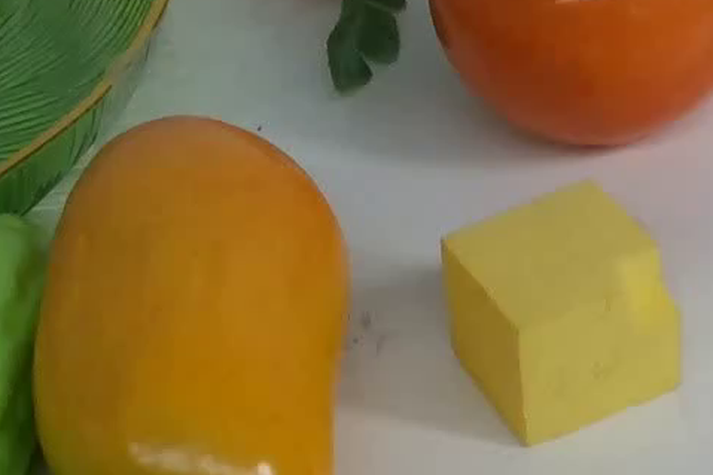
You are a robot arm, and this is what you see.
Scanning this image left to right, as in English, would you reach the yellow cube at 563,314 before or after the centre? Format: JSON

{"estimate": "after"}

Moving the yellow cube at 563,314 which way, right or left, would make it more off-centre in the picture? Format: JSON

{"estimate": "right"}

